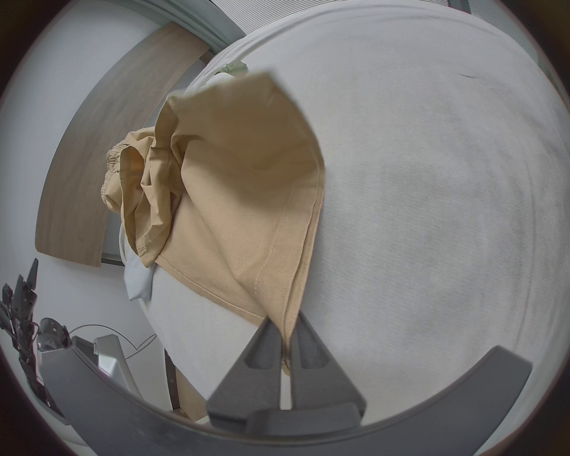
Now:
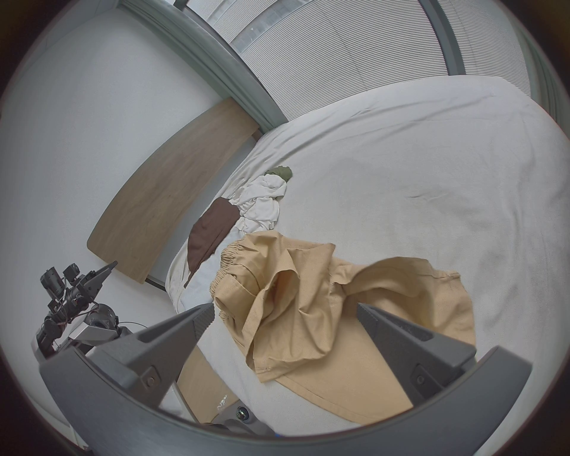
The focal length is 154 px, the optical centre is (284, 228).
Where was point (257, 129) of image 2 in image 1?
[207, 50]
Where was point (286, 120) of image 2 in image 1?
[244, 34]
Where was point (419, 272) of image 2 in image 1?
moved
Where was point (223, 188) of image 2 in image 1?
hidden
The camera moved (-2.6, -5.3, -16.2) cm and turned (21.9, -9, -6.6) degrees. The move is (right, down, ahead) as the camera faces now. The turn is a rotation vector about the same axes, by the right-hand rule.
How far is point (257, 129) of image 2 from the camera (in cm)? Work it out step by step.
Same point in image 1: (207, 50)
Lens distortion: too large to triangulate
Estimated depth ~ 126.4 cm
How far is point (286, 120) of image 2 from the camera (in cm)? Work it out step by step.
Same point in image 1: (244, 34)
Lens distortion: too large to triangulate
Estimated depth ~ 114.7 cm
